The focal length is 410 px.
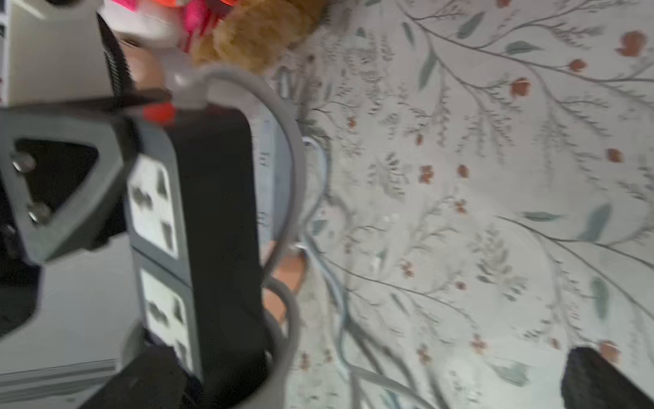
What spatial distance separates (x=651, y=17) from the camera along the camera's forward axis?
0.211 m

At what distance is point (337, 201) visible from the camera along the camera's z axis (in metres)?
0.459

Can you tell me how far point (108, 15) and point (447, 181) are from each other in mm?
481

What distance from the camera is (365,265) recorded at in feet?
1.349

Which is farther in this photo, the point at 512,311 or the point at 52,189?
the point at 512,311

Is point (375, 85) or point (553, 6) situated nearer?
point (553, 6)

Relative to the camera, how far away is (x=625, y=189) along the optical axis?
223 millimetres

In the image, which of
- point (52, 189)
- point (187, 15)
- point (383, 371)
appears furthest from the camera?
point (187, 15)

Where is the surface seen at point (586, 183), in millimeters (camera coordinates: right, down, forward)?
(165, -12, 241)

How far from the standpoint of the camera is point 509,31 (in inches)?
11.43

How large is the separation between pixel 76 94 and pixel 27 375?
83.2 centimetres

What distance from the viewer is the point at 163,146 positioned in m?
0.148

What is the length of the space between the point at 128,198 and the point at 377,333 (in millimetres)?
272

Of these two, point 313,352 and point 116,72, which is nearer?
point 116,72

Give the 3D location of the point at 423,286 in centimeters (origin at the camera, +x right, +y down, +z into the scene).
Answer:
(8.3, 6.2, 34.7)

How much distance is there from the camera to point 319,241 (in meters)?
0.480

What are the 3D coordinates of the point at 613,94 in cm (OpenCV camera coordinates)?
(17.8, -6.3, 22.8)

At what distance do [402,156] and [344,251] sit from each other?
0.120 m

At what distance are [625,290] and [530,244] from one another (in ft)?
0.198

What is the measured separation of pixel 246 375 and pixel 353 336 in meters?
0.237

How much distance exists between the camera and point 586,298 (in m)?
0.240

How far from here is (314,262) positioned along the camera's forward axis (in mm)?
479

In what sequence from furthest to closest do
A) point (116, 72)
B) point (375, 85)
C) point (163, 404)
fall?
point (375, 85), point (116, 72), point (163, 404)
